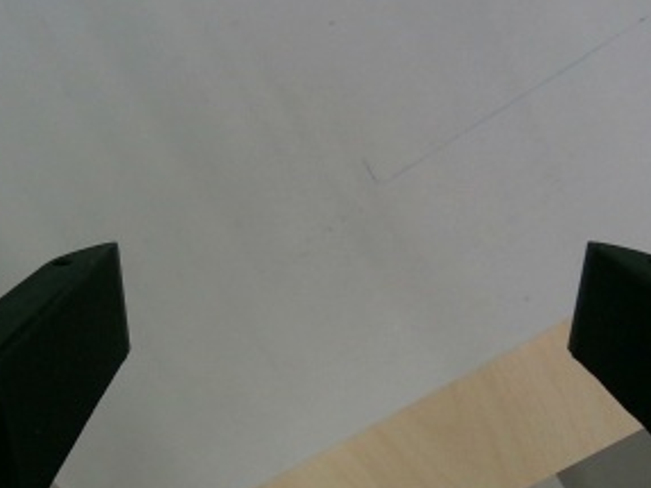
Does point x=570, y=17 fall at a range of less than 16 inches from the camera? (yes/no) -> yes
Does point x=543, y=94 fall at a range of less than 20 inches from the camera? (yes/no) -> yes
Does point x=377, y=28 fall at a range of less than 20 inches from the camera? (yes/no) -> yes
Does point x=364, y=264 fall at a range of less than 30 inches from the camera? (yes/no) -> yes
